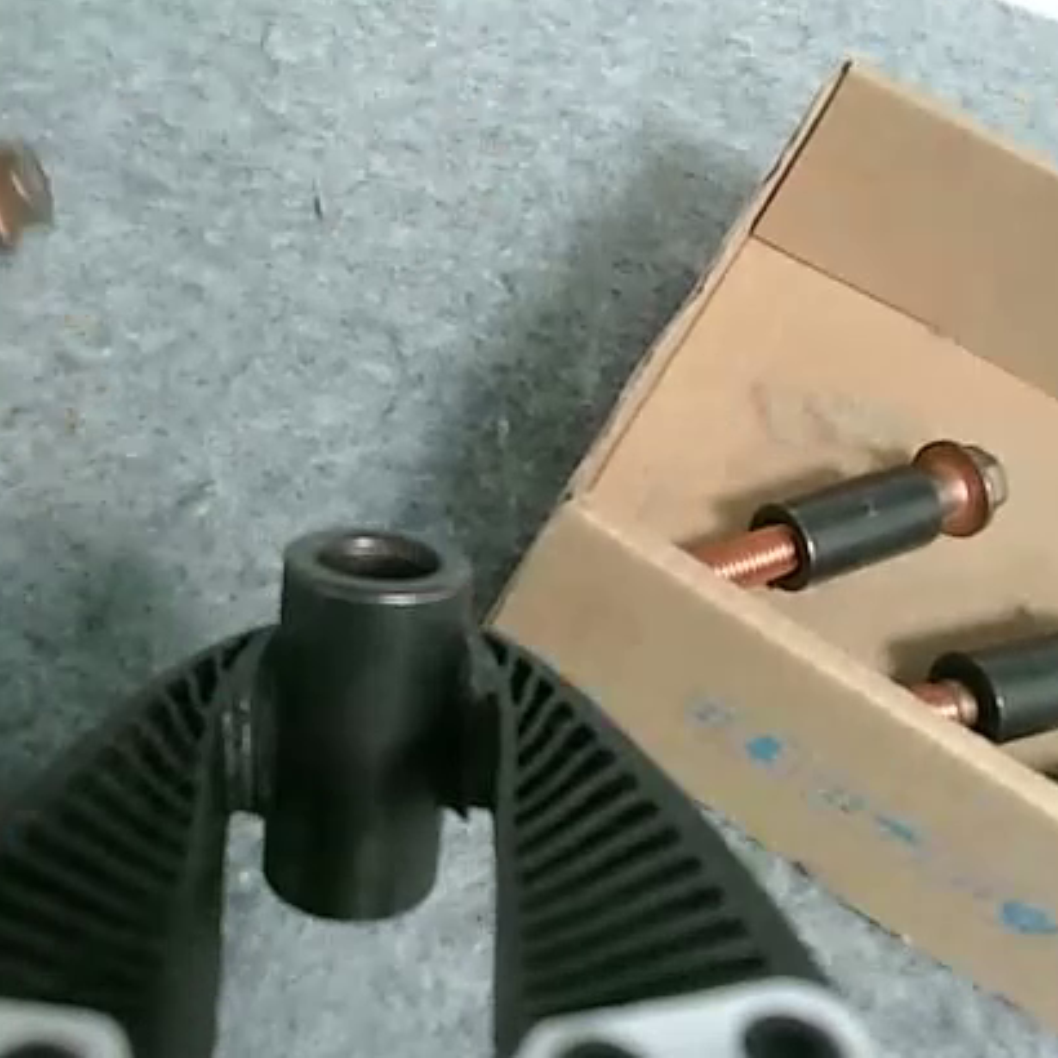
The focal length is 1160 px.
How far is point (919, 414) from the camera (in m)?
0.265
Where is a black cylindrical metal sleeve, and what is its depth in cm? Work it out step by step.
Pixel: (362, 682)
Edges: (340, 918), (378, 533)
Apparent size = sqrt((378 - 340)^2 + (918 - 533)^2) = 387 px
Real size ≈ 3.9 cm
Distance = focal length * real size / apparent size = 1160 * 3.9 / 387 = 11.7 cm
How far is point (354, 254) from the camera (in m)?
0.257
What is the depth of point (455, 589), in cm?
11.3
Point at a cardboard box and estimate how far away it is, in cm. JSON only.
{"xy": [919, 285], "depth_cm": 27.7}
